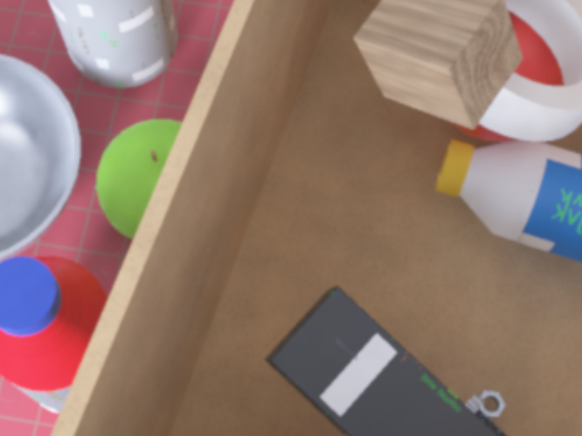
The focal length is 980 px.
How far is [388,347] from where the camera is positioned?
16.99 inches

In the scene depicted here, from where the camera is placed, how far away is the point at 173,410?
507 millimetres

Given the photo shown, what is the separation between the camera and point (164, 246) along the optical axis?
34.7cm

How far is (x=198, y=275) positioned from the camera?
0.441m

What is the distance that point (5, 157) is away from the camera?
0.569 meters

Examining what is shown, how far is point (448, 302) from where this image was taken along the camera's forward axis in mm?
548
